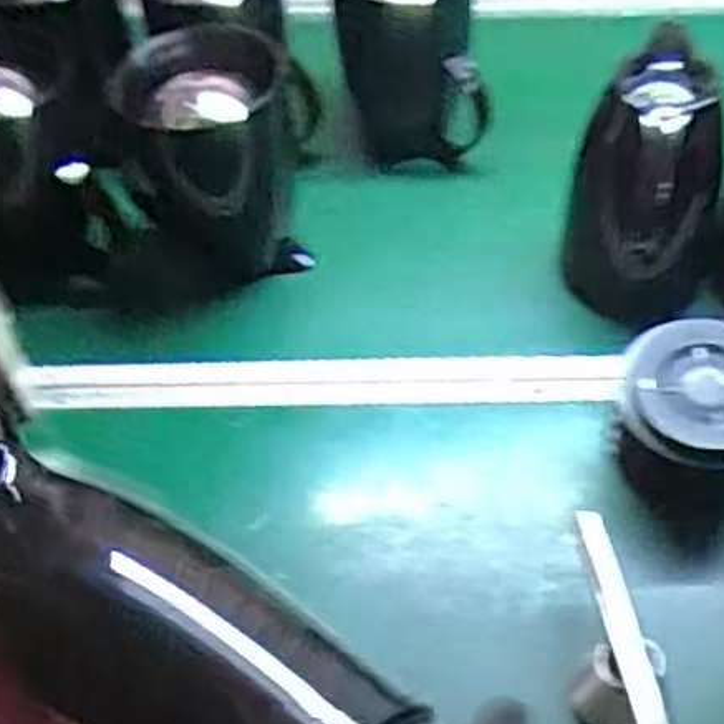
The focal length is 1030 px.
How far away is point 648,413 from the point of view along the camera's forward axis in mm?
720

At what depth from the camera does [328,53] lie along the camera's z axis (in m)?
1.092

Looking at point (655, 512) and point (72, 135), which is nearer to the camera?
point (655, 512)

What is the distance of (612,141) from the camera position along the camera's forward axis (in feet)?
2.755

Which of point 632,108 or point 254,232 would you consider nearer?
point 632,108

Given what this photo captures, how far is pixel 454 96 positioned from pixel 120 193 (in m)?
0.322

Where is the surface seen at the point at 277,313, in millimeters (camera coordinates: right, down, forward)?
(-77, -44, 955)

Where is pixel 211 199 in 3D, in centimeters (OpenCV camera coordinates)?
(-13.0, -14.0, 90.6)

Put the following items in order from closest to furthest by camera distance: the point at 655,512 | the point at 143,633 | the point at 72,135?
the point at 143,633 < the point at 655,512 < the point at 72,135

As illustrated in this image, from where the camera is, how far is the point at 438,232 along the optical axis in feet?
3.217

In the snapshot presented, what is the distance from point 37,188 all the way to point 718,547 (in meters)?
0.634

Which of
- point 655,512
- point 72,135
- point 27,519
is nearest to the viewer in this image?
point 27,519

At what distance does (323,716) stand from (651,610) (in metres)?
0.441

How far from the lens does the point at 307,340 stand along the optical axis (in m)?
0.960

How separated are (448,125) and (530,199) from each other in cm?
12.6

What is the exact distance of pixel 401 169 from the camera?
101.4cm

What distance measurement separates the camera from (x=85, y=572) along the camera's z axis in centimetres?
36.7

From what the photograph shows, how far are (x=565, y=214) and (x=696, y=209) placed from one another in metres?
0.163

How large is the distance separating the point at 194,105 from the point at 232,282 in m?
0.169

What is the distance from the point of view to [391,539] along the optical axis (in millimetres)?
745

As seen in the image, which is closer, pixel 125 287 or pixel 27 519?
pixel 27 519

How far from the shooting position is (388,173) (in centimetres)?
101.1

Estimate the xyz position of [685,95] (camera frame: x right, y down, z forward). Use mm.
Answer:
(235, -194, 741)
